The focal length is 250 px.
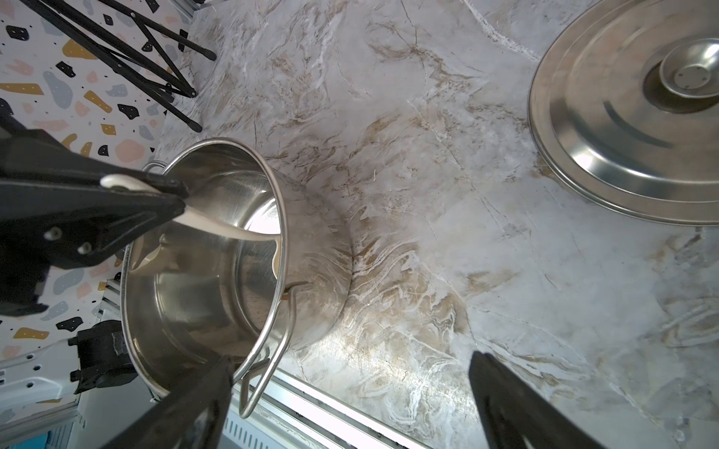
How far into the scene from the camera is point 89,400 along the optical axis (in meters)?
0.599

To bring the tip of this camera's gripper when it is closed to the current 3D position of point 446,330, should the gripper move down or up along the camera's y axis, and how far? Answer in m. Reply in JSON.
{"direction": "down", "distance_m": 0.074}

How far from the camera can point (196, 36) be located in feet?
2.201

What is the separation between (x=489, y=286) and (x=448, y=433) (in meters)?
0.168

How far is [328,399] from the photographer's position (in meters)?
0.358

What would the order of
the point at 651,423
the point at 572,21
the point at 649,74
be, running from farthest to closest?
1. the point at 572,21
2. the point at 649,74
3. the point at 651,423

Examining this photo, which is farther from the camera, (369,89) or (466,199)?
(369,89)

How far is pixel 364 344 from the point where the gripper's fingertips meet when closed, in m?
0.279

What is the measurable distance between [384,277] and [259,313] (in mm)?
225

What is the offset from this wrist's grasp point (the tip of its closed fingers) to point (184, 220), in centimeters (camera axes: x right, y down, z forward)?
(-12.1, -5.2, 8.4)

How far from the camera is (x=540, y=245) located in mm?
287

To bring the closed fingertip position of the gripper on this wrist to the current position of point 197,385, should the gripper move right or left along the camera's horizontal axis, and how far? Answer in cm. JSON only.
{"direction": "left", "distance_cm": 4.8}

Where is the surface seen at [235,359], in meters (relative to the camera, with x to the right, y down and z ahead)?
(-0.142, 0.153, 0.301)

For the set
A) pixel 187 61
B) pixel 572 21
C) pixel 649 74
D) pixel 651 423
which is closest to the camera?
pixel 651 423

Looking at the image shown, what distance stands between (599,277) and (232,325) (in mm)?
493

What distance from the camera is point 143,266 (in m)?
0.358

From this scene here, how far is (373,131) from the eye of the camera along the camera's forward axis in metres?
0.401

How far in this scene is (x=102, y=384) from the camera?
38.5cm

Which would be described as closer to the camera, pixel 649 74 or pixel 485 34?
pixel 649 74

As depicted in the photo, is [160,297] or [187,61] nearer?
[160,297]

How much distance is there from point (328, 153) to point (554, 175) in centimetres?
31.4

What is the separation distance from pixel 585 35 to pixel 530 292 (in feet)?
0.960

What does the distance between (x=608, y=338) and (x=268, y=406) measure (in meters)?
0.445

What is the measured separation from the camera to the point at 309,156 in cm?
44.7

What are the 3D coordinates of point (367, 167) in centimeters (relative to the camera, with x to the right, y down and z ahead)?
(2.1, -8.1, 39.4)

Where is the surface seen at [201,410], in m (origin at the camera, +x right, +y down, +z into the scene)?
(-0.047, 0.054, 0.077)

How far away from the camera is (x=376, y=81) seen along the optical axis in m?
0.413
